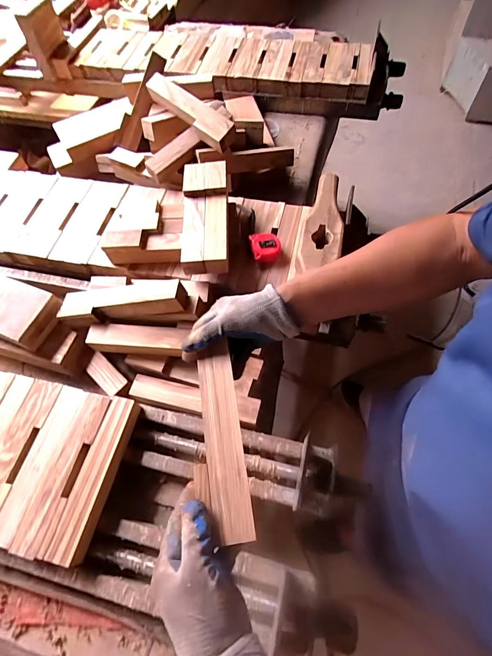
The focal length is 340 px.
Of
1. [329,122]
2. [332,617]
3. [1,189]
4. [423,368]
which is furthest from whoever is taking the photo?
[423,368]

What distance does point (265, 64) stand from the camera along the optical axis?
1076mm

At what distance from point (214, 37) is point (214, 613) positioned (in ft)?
5.286

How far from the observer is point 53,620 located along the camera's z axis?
0.543 meters

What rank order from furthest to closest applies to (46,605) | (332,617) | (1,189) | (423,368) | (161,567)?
1. (423,368)
2. (1,189)
3. (46,605)
4. (332,617)
5. (161,567)

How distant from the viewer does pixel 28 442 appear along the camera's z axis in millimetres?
583

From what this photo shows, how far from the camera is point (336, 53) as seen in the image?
3.558ft

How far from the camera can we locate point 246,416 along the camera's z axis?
2.015ft

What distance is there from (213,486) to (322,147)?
3.532 feet

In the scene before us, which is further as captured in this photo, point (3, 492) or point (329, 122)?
point (329, 122)

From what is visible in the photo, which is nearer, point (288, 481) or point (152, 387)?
point (288, 481)

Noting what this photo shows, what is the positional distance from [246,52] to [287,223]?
704 mm

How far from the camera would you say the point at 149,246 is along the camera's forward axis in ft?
2.335

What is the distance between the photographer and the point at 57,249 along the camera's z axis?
77.8 cm

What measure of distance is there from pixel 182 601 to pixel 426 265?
0.426 m

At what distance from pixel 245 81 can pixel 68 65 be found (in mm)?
593

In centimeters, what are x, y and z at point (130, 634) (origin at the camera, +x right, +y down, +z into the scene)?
(-17.7, 47.2, 52.7)

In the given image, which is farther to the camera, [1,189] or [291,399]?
[291,399]

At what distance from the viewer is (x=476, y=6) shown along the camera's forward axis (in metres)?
1.751

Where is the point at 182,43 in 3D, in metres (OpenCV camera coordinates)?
(-0.215, -0.963, 1.160)

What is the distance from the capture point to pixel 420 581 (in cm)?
51.3

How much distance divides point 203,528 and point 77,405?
0.379 metres

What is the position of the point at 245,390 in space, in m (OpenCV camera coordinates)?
(-0.001, 0.118, 0.647)
